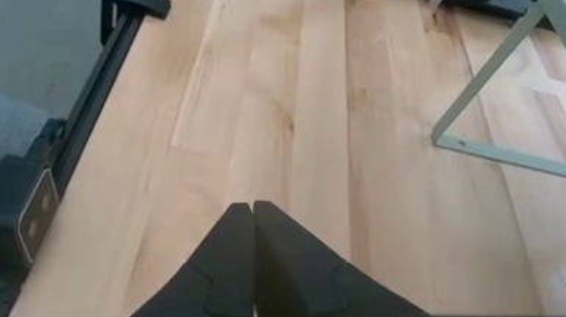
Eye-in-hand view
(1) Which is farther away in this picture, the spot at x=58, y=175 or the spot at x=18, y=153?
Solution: spot at x=18, y=153
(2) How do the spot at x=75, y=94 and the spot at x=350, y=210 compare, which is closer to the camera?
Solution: spot at x=350, y=210
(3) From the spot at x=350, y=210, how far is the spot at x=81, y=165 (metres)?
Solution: 0.194
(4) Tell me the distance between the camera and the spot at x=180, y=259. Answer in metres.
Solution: 0.293
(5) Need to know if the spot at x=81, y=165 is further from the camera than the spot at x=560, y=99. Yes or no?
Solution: No
